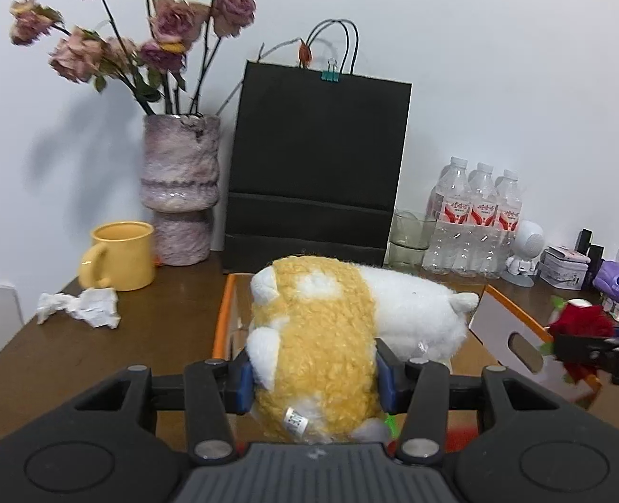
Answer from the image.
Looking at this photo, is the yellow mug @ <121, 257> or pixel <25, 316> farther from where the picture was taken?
Looks like pixel <25, 316>.
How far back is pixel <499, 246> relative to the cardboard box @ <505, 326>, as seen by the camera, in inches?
by 10.8 inches
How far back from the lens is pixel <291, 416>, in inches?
Around 4.3 inches.
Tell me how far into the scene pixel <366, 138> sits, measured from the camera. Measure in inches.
About 19.8 inches.
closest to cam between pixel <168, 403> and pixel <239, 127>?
Pixel <168, 403> is nearer the lens.
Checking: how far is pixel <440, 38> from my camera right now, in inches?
It's about 21.7 inches away.
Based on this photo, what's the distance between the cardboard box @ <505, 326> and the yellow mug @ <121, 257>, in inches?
Straight line: 19.8 inches.
